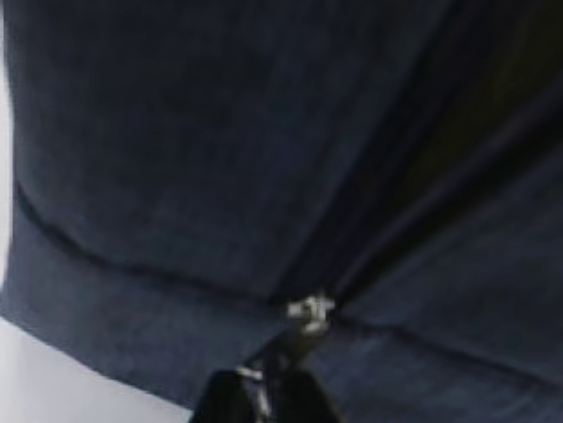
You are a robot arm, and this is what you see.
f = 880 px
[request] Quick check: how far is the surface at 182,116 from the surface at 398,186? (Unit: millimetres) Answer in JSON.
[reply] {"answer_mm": 26}
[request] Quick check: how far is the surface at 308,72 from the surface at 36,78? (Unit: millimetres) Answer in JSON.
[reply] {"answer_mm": 31}
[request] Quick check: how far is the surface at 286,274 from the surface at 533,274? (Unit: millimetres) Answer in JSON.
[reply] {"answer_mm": 36}
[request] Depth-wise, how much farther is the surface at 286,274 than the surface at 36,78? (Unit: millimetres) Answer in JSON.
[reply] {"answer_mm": 28}
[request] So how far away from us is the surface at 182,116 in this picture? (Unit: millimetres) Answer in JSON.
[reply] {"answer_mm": 98}
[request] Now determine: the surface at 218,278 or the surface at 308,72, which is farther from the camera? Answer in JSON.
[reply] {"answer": "surface at 218,278"}
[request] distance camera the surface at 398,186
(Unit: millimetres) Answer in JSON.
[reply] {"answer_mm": 103}
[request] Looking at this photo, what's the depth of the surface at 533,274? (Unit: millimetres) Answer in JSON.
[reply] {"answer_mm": 105}
